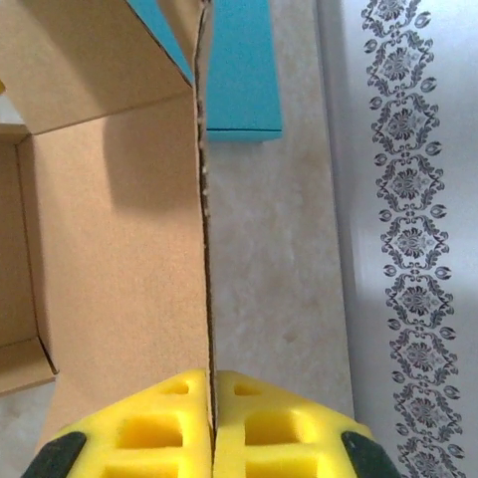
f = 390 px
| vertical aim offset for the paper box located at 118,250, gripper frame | up: 0.2 cm |
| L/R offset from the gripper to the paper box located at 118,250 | left: 3.5 cm |
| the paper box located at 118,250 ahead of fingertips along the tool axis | 7.0 cm |
